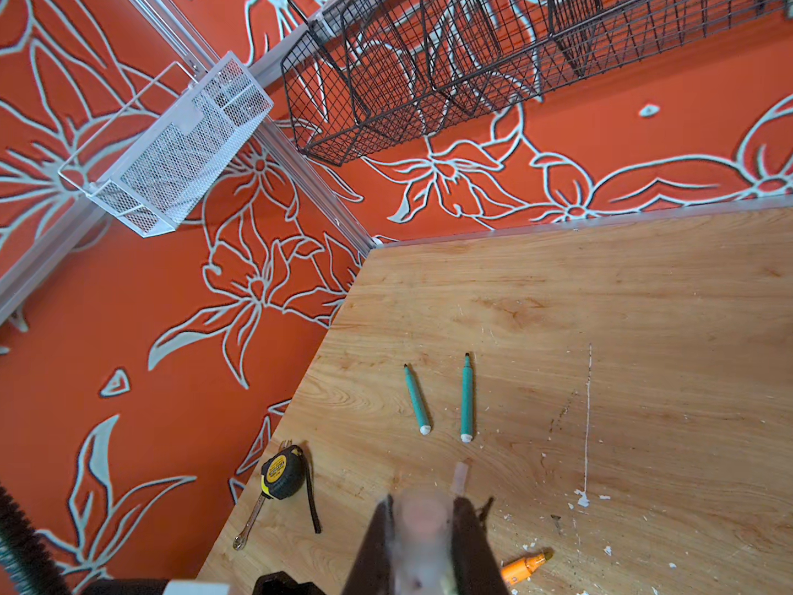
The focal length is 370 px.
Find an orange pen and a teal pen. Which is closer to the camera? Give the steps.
Orange pen: pixel (522, 568), depth ≈ 36.5 cm
Teal pen: pixel (412, 380), depth ≈ 58.1 cm
Comparison: 36.5 < 58.1
Closer to the camera: orange pen
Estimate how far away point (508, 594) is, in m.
0.065
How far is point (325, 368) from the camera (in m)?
0.737
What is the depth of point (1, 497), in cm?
12.0
